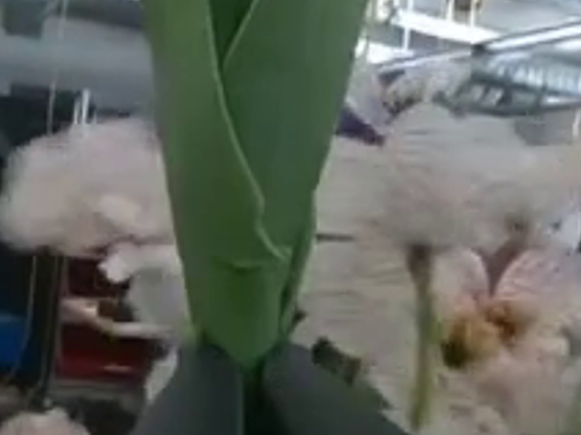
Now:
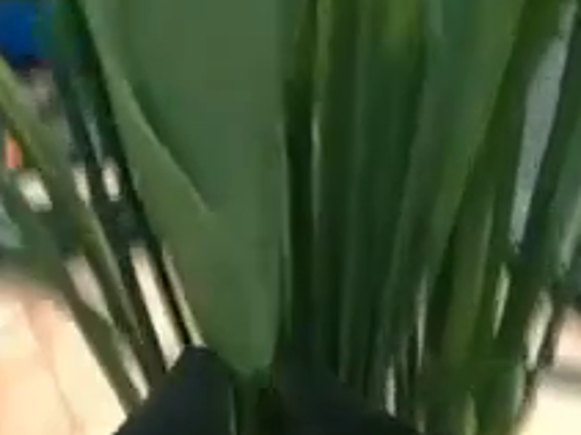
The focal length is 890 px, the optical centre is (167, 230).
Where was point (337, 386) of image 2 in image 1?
on the gripper
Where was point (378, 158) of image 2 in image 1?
out of view
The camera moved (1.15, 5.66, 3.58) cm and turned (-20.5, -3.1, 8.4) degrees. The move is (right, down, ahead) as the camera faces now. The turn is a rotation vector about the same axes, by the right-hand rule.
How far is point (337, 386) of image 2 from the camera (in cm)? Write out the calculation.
Same point in image 1: it moves with the camera, so can't triangulate
Depth by eye ≈ 9.2 cm
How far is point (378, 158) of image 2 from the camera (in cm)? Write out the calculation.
Same point in image 1: out of view, so can't triangulate
Depth by eye ≈ 10.5 cm
